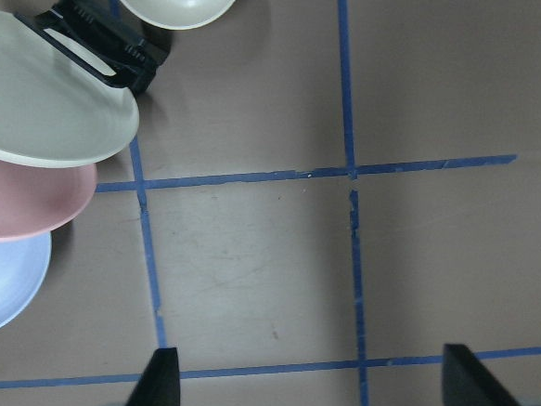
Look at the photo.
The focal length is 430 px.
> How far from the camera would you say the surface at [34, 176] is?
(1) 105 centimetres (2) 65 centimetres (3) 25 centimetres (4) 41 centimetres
(4) 41 centimetres
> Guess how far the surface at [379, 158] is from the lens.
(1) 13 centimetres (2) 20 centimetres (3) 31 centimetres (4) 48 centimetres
(4) 48 centimetres
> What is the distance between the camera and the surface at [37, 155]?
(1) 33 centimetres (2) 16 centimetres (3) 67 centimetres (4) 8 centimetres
(1) 33 centimetres
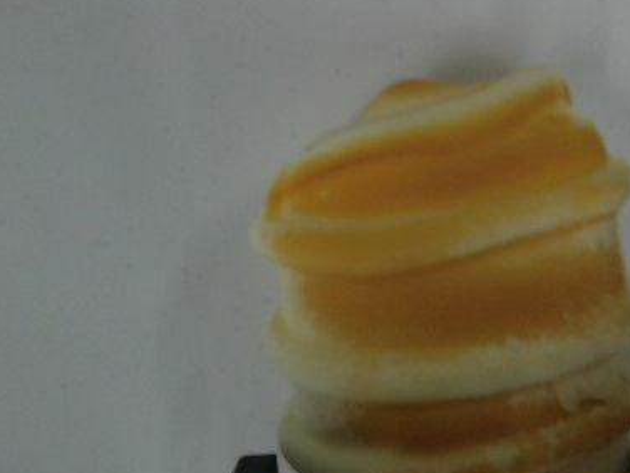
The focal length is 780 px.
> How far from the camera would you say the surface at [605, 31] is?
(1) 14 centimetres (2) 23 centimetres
(1) 14 centimetres
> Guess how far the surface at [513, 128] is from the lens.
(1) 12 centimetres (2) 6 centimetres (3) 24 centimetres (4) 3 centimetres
(1) 12 centimetres
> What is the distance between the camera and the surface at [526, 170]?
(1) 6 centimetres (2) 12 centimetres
(2) 12 centimetres
